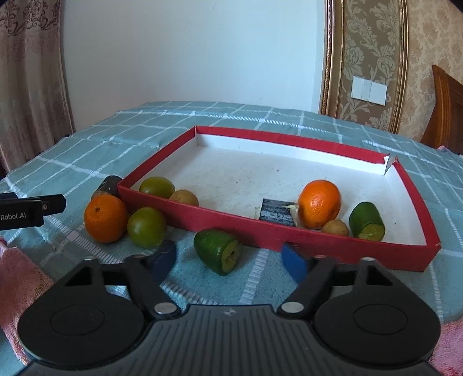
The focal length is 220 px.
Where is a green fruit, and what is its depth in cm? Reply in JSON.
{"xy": [147, 227], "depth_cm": 15.4}
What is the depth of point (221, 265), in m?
0.136
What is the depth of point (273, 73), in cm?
73.0
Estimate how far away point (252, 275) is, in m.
0.147
